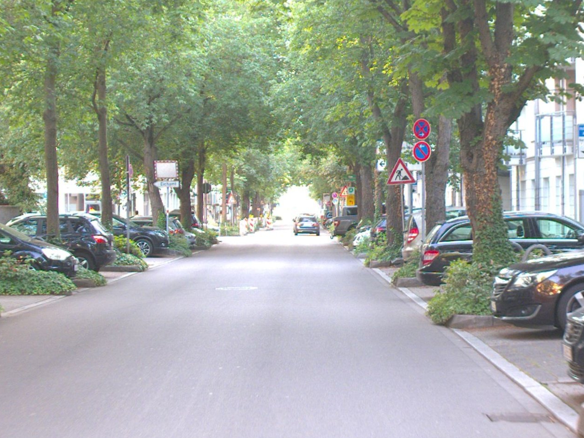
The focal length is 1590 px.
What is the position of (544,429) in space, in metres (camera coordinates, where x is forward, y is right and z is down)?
(11.34, 1.81, 1.50)

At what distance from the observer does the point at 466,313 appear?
813 inches

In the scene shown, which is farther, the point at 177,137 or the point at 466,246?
the point at 177,137

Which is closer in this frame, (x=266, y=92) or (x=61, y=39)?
(x=61, y=39)

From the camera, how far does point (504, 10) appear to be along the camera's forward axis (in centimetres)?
2288

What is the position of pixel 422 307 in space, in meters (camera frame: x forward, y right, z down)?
(25.17, 2.07, 1.40)

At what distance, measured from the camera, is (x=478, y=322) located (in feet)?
67.0

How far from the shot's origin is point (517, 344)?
18040mm

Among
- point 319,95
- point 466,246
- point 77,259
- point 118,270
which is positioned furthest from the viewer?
point 319,95

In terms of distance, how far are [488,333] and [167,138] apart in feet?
142

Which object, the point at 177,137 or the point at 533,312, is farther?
the point at 177,137

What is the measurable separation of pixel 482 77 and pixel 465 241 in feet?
18.9

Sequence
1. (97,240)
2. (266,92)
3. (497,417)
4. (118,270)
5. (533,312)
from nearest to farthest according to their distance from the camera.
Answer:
(497,417)
(533,312)
(118,270)
(97,240)
(266,92)

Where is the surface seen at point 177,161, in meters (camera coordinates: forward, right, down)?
(61.66, -4.43, -2.20)

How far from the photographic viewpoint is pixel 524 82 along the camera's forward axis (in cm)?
2138

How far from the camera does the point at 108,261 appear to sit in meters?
40.4

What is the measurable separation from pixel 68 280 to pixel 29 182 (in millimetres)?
43128

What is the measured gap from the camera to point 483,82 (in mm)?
21610

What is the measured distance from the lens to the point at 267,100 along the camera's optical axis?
61251 mm

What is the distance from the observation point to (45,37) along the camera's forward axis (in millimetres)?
31935

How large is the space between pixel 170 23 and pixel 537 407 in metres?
28.0

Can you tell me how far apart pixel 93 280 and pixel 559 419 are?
23.9 meters

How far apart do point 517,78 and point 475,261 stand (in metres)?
2.54
